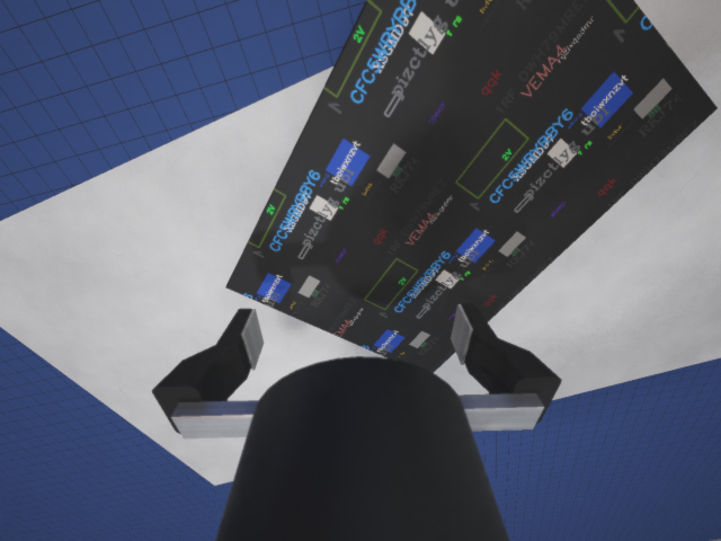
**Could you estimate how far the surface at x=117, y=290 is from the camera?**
Maybe 7.5 inches.

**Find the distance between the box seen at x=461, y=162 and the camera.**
Its depth is about 5.4 inches.

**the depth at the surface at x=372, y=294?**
Close to 6.8 inches.

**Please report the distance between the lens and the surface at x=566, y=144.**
Its depth is about 5.3 inches.

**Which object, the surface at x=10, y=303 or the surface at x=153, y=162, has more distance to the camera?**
Looks like the surface at x=10, y=303.

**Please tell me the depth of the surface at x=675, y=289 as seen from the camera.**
8.3 inches from the camera.

